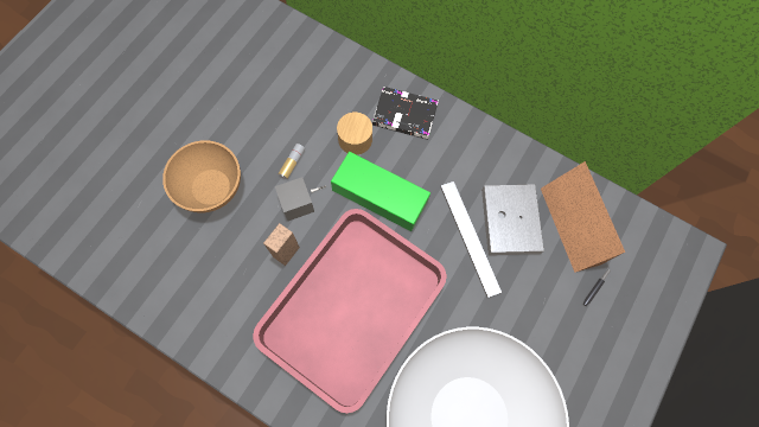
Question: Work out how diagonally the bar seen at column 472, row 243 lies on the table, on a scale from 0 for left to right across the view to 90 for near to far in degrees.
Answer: ~70°.

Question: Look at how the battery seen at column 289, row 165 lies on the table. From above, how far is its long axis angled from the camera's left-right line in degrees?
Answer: ~64°.

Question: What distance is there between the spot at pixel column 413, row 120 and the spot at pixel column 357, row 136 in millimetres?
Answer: ~88 mm.

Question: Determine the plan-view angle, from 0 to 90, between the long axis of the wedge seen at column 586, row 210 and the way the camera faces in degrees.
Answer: ~20°.

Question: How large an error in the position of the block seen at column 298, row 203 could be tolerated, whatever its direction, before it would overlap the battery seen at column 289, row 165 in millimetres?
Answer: ~18 mm.

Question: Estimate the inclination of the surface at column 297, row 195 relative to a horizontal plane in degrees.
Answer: ~0°.

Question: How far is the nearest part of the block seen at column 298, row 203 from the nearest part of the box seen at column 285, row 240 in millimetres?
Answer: ~24 mm.

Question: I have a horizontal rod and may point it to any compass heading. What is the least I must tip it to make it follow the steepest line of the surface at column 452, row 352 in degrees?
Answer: ~39°.

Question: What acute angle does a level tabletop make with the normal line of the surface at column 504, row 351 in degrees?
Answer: ~45°.

